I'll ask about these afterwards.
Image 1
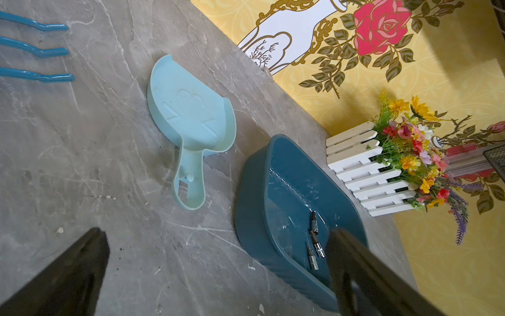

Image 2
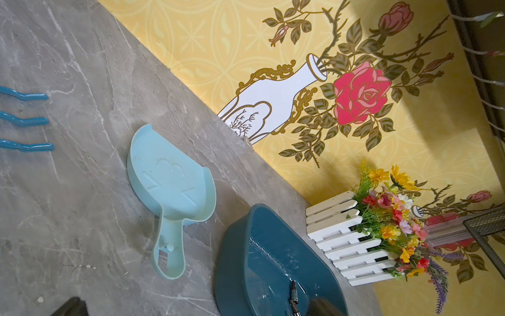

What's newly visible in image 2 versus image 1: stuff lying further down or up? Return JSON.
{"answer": "up"}
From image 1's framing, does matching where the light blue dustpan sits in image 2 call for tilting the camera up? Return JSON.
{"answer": "yes"}
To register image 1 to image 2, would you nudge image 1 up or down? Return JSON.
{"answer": "down"}
